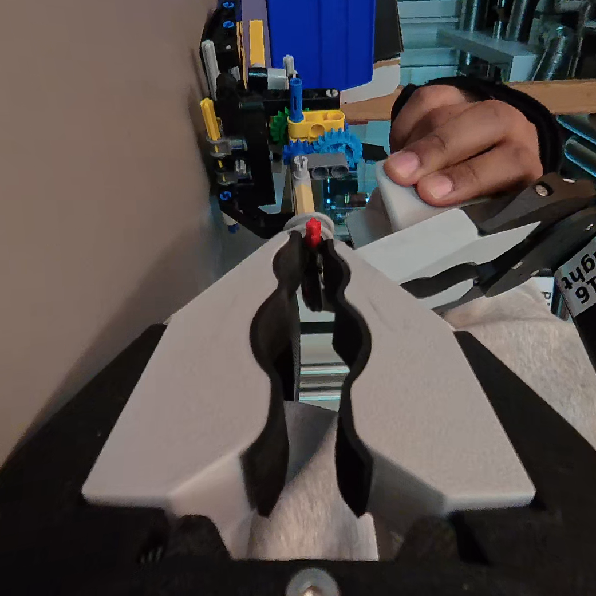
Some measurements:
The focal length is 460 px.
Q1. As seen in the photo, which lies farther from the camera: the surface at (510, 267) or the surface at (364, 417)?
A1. surface at (510, 267)

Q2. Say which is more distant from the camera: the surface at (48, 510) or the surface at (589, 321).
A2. surface at (589, 321)

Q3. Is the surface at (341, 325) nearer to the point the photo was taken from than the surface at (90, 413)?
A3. No.

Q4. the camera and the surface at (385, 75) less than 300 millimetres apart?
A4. No.

